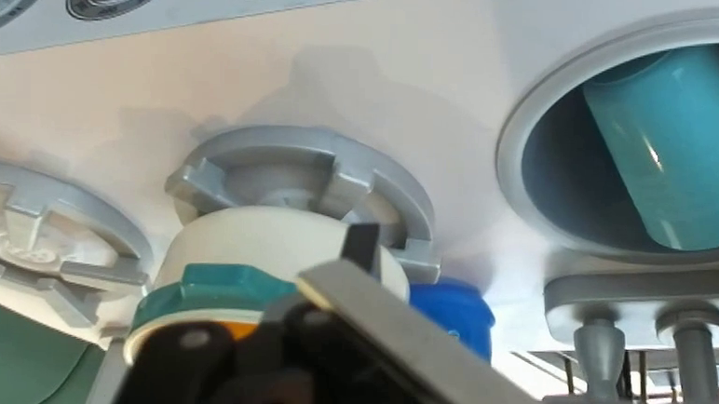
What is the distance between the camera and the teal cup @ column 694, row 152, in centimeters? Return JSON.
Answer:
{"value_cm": 27}
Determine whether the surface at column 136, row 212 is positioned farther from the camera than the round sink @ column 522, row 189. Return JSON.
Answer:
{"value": true}
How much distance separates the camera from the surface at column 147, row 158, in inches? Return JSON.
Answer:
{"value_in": 13}
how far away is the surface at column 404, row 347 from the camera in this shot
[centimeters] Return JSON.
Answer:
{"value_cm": 10}
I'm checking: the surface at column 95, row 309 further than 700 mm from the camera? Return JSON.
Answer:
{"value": false}
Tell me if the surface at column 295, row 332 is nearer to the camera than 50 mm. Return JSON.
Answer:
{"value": false}
